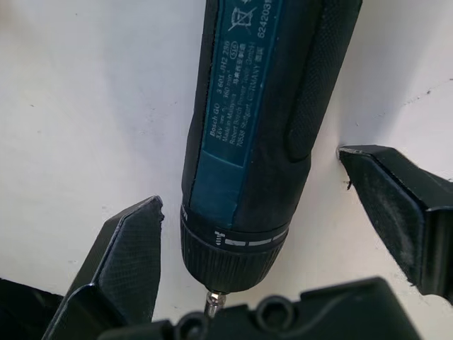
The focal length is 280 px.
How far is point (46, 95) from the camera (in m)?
0.111
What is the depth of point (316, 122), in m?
0.078
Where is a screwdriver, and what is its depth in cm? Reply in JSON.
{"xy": [272, 54], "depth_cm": 6.6}
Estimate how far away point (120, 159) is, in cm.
11.7
